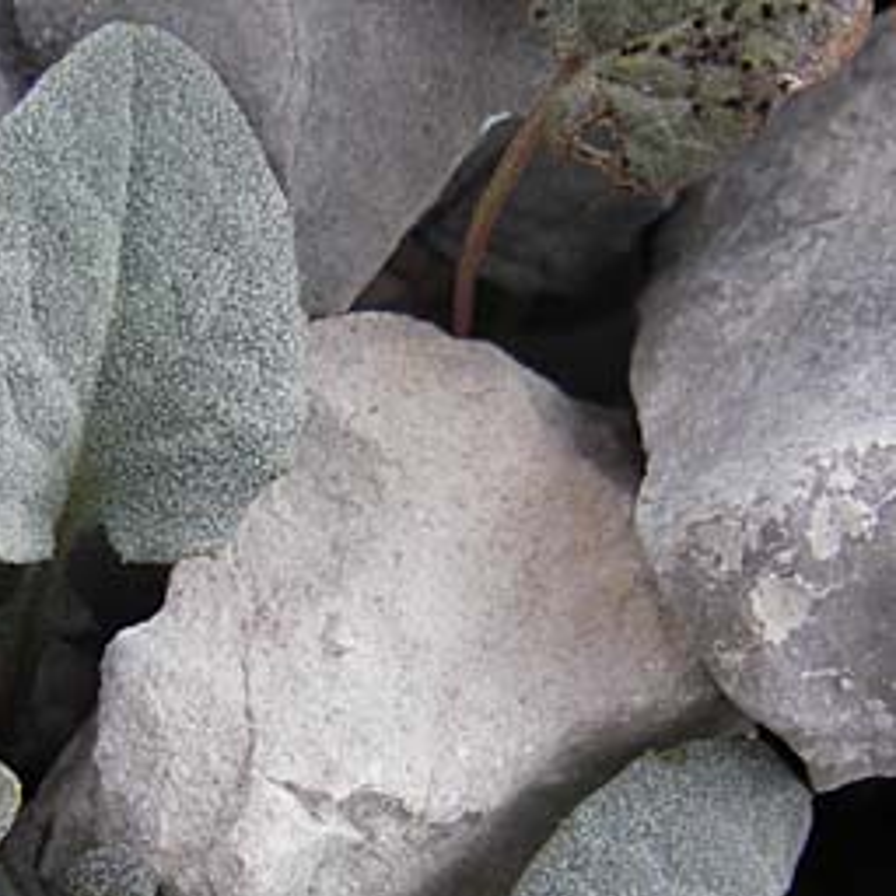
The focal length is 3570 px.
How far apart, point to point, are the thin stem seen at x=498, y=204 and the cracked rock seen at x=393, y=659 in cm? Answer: 3.8 cm
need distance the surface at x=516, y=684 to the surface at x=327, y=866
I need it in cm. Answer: 2.0 cm
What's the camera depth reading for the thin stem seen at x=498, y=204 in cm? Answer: 27.3 cm
